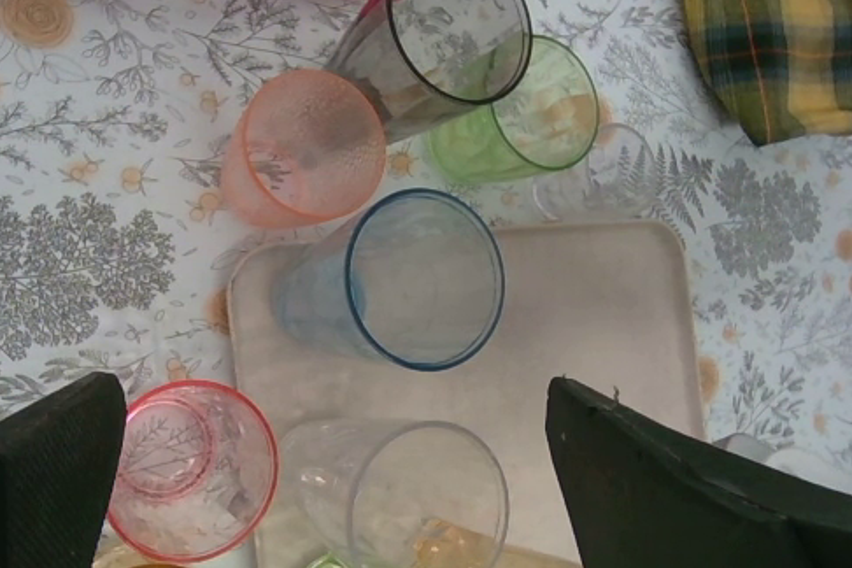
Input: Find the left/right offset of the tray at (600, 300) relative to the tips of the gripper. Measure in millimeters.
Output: Right: 207 millimeters.
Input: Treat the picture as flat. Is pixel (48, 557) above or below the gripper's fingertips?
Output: Below.
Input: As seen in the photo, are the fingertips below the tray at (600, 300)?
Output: Yes.
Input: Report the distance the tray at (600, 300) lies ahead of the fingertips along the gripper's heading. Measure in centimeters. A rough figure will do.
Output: 26 centimeters.
